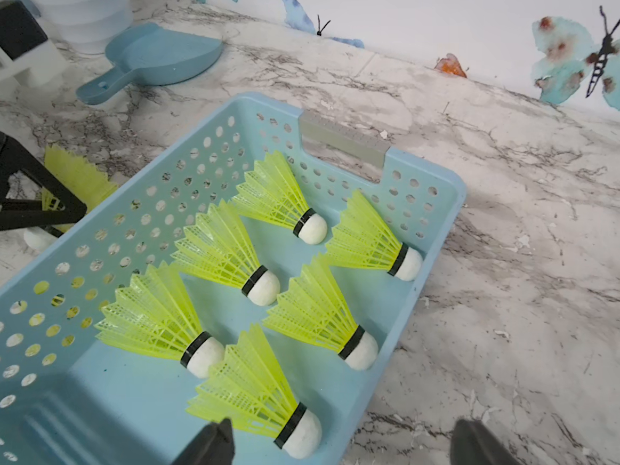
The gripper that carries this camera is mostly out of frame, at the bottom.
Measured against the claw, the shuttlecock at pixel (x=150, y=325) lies left.
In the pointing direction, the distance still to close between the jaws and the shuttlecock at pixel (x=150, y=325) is 0.128 metres.
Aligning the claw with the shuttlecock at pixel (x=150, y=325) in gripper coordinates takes 0.124 metres to the left and 0.066 metres down.
